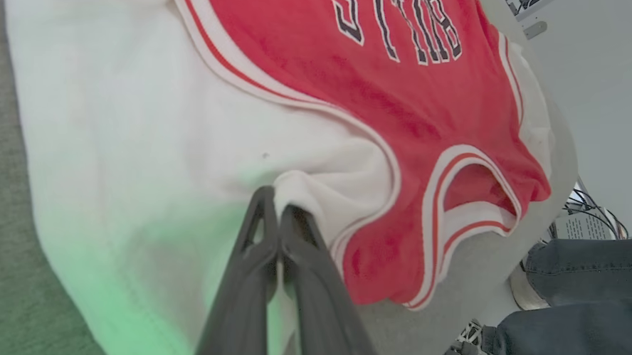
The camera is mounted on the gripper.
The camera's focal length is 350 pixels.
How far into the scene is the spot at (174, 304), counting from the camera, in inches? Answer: ~3.9 in
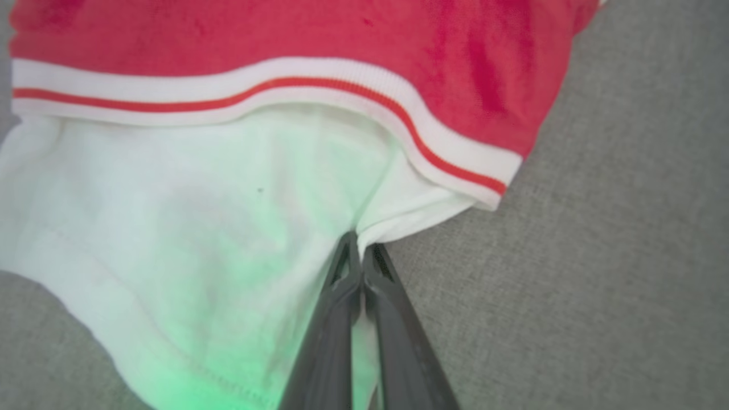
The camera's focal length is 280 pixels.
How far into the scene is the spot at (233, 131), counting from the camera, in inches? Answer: ~4.3 in
